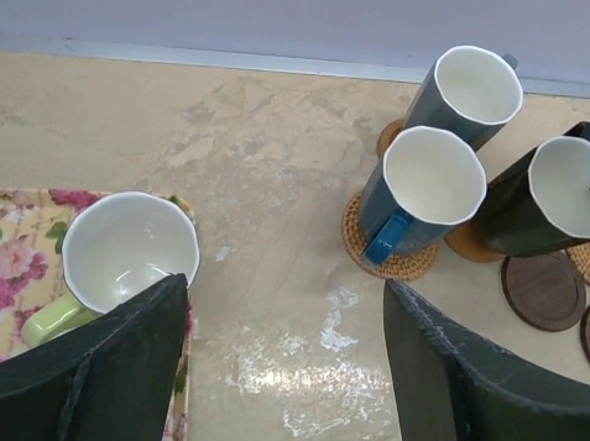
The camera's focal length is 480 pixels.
[request] For horizontal centring in the photo, must the woven coaster seen at x=411, y=267 travel left or right?
[reply] left
[request] In this image, would the black cup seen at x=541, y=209 be right or left of the woven coaster seen at x=411, y=267?
[reply] right
